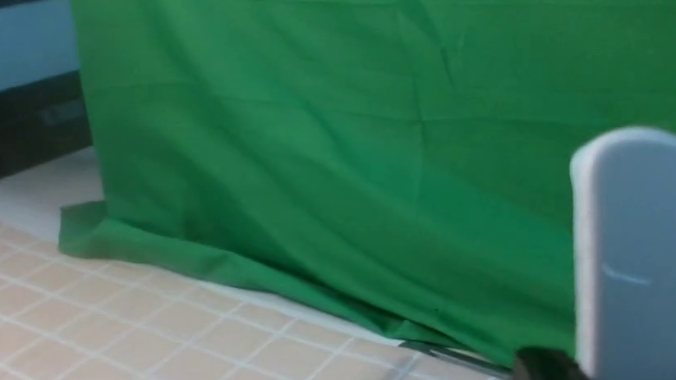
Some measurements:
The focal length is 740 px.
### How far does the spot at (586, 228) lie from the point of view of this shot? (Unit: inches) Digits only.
4.4

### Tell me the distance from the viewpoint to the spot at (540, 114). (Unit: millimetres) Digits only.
400

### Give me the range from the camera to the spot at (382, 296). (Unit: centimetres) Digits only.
50.2

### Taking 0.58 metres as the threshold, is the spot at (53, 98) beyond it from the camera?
yep

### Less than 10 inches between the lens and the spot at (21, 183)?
nope

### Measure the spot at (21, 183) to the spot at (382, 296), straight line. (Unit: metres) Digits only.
0.501

